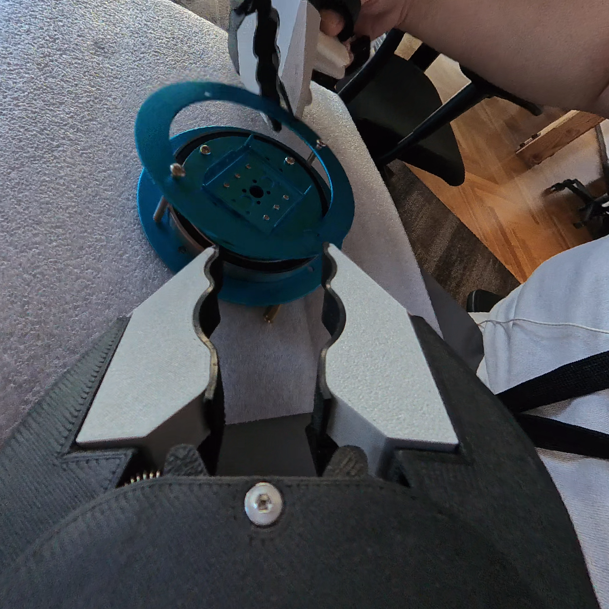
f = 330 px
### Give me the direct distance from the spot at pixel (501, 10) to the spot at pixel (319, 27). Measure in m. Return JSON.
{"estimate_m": 0.183}

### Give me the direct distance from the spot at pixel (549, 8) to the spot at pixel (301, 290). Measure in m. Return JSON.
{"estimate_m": 0.317}

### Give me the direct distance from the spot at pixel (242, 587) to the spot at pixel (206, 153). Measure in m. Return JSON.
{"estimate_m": 0.171}

